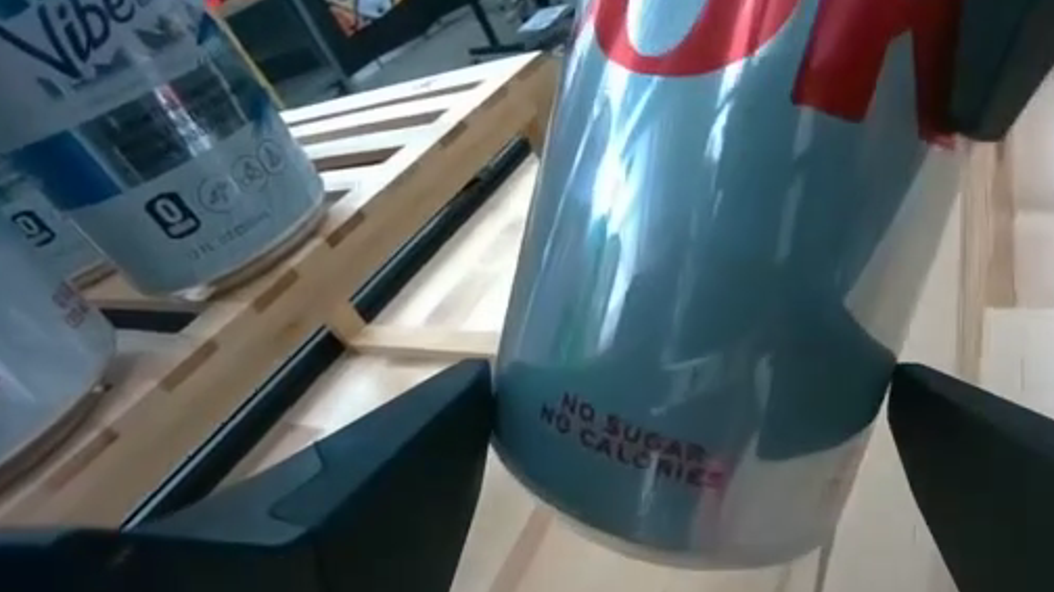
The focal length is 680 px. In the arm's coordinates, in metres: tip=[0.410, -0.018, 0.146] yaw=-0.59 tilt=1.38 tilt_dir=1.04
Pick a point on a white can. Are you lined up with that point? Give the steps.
White can: at (32, 335)
Where the gripper would land if lowered vertically: (693, 389)
Gap right in the image ≈ -0.128 m
Gap up in the image ≈ 0.025 m
Image right, in the arm's axes = (cos(yaw), sin(yaw)) = (cos(-0.59), sin(-0.59)) = (0.831, -0.556)
Image up, in the arm's axes = (-sin(yaw), cos(yaw)) = (0.556, 0.831)
Move = gap right * image right + gap up * image up = -0.128 * (0.831, -0.556) + 0.025 * (0.556, 0.831) = (-0.092, 0.092) m
Goal = tip + move = (0.410, -0.018) + (-0.092, 0.092) = (0.318, 0.074) m
Length of the move = sqrt((-0.092)^2 + 0.092^2) = 0.130 m
Lined up (within 0.02 m)? 0.130 >= 0.02, so no
